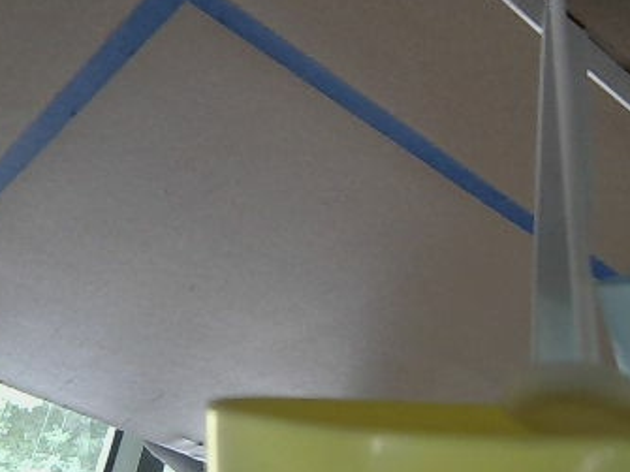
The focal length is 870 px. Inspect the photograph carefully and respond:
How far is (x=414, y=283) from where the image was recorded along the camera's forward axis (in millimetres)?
401

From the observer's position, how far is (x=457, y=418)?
4.28 inches

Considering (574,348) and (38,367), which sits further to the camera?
(38,367)

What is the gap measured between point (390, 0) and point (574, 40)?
56 millimetres

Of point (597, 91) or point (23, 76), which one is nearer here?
point (597, 91)

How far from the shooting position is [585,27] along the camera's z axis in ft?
0.85

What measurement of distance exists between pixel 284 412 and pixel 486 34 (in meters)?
0.18

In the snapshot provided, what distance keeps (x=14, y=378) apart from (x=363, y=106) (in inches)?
15.01

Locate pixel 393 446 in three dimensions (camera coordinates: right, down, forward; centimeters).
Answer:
(0.9, 2.5, 10.4)

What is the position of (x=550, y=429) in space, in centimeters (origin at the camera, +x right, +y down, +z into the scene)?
(3.1, 2.6, 11.4)

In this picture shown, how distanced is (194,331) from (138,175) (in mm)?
142

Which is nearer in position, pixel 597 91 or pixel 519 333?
pixel 597 91

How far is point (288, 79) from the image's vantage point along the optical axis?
301 millimetres

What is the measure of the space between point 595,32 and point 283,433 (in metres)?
0.19

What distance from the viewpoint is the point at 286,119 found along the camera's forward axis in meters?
0.32

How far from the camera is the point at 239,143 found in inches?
13.22

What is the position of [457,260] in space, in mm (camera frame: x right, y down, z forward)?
(63, 11, 379)

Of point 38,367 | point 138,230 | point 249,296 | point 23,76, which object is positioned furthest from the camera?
point 38,367

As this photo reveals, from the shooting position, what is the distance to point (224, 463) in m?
0.12

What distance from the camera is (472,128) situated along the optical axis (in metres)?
0.31

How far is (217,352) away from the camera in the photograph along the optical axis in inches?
19.70

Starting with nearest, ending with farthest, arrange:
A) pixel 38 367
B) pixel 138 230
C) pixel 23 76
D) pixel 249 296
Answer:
pixel 23 76, pixel 138 230, pixel 249 296, pixel 38 367
